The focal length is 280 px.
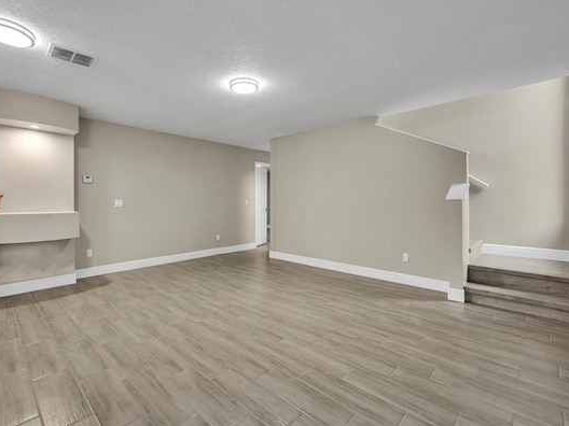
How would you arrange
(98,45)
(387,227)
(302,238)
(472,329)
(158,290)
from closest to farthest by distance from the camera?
(98,45), (472,329), (158,290), (387,227), (302,238)

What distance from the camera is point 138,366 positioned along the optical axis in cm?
206

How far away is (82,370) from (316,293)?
2682 mm

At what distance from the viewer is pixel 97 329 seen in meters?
2.61

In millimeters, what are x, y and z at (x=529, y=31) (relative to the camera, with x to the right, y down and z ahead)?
(1900, -1420, 2358)

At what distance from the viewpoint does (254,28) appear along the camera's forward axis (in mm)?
2154

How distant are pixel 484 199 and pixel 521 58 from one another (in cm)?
282

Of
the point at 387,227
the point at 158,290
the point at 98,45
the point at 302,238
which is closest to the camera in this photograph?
the point at 98,45

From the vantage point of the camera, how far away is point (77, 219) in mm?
3824

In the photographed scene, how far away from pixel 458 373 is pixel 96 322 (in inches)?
127

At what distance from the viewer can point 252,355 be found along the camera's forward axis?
2.28m

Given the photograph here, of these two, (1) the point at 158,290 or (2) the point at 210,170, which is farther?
(2) the point at 210,170

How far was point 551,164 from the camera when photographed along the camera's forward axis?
14.9ft

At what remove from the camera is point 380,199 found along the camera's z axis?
4.57m

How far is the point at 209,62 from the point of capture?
8.70 ft

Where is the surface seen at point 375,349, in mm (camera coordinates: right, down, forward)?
(754, 1148, 2463)

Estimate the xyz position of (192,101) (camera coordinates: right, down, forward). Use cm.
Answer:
(-125, -150, 369)

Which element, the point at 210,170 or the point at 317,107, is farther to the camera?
the point at 210,170

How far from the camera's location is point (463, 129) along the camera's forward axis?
16.9 ft

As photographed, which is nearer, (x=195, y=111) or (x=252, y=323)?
(x=252, y=323)

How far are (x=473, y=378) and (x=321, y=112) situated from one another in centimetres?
355

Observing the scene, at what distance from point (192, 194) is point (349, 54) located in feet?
14.1

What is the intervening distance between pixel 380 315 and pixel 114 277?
4.00m
